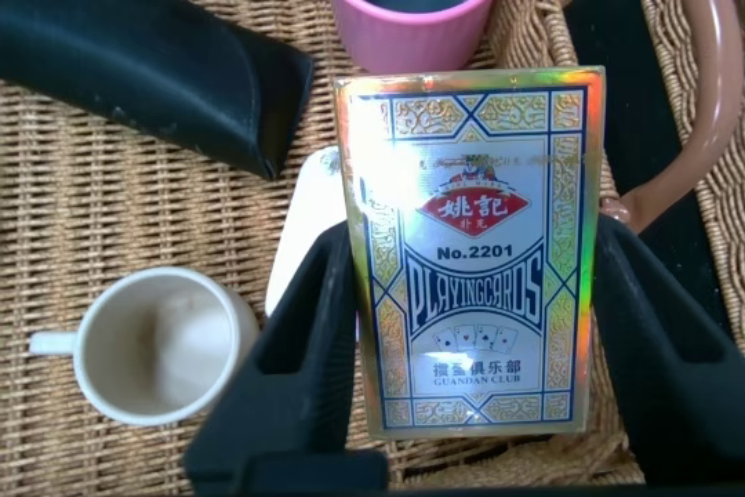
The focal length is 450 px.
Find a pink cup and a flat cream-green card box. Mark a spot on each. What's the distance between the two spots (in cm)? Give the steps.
Pink cup: pixel (407, 28), depth ≈ 19.6 cm
Flat cream-green card box: pixel (469, 138), depth ≈ 10.3 cm
Gap across the image ≈ 7.4 cm
Depth gap = 19.6 − 10.3 = 9.3 cm
Distance = √(gap across the image² + depth gap²) = √(7.4² + 9.3²) = 11.9 cm
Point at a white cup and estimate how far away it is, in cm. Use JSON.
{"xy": [148, 343], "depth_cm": 18.7}
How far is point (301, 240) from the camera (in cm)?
18.6
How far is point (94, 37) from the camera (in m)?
0.183
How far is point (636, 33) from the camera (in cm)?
28.4
